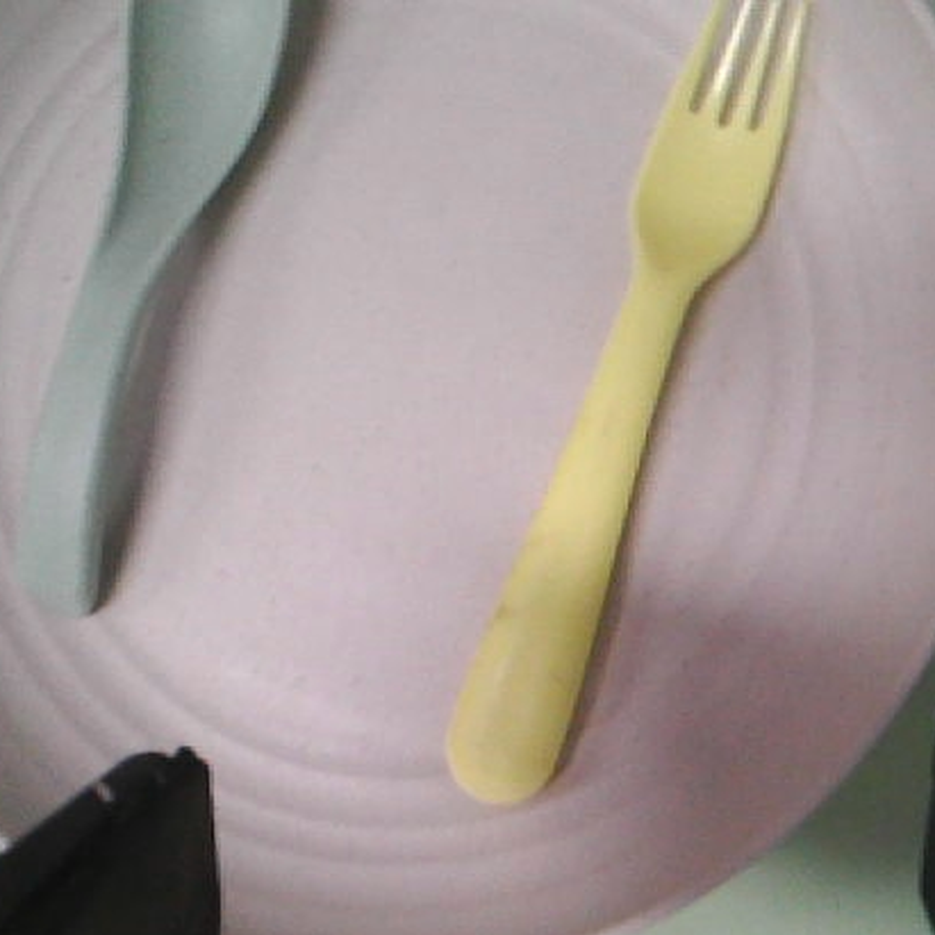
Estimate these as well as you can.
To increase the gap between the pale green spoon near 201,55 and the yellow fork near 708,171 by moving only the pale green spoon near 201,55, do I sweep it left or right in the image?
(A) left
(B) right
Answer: A
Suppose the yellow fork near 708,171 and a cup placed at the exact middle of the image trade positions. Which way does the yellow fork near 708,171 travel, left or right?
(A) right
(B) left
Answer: B
